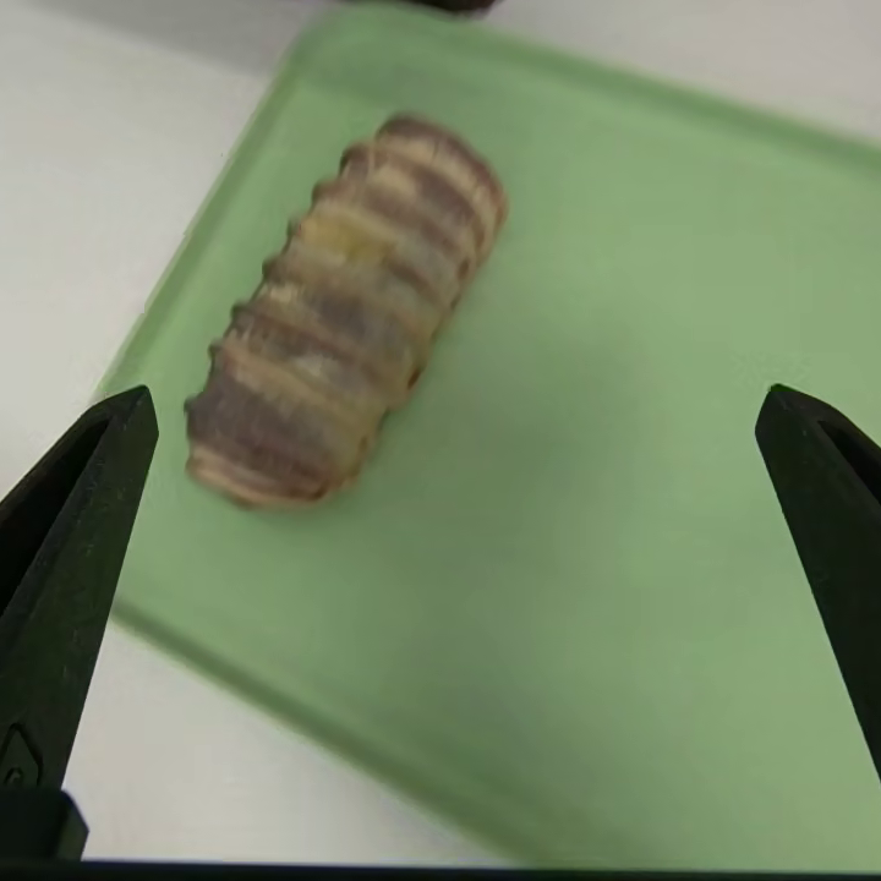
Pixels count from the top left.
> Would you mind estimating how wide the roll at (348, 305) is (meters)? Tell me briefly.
To fit around the roll at (348, 305), the fingers should spread 0.068 meters.
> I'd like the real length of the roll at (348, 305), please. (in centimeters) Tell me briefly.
Based on the photo, the length of the roll at (348, 305) is estimated at 14.9 centimeters.
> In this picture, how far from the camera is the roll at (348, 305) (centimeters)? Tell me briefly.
From the lens, the roll at (348, 305) is about 26.5 centimeters away.
